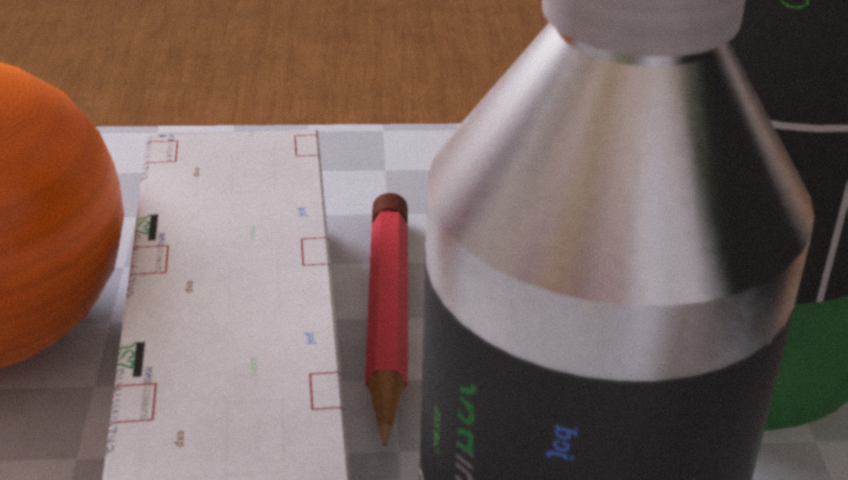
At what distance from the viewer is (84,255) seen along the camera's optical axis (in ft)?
0.969

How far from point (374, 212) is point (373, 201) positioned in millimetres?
20

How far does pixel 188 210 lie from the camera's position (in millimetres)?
318

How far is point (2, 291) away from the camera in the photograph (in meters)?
0.281

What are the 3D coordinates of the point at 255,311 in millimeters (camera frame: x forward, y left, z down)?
(284, 39, 16)

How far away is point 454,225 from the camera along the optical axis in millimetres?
194

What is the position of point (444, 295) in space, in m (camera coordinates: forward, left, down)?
(0.202, -0.003, 0.009)

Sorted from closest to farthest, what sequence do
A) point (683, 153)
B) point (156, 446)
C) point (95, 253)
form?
point (683, 153) → point (156, 446) → point (95, 253)

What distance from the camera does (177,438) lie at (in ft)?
0.821

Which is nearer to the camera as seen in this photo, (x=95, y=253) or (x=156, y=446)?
(x=156, y=446)

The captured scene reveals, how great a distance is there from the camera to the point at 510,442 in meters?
0.203

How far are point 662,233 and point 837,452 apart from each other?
147 mm

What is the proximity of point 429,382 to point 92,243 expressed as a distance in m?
0.115

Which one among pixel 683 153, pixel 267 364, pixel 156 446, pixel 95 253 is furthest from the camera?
pixel 95 253

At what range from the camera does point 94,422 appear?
304 millimetres

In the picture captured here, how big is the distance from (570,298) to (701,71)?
0.038 meters

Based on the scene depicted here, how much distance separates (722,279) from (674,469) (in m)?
0.037

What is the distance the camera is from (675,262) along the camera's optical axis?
0.180 metres

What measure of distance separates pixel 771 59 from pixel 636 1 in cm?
8.8

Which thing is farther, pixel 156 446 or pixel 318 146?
pixel 318 146

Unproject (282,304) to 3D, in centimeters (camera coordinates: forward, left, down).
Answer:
(28.7, 3.3, 1.5)

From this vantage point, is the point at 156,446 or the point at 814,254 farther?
the point at 814,254

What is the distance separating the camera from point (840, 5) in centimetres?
24.0
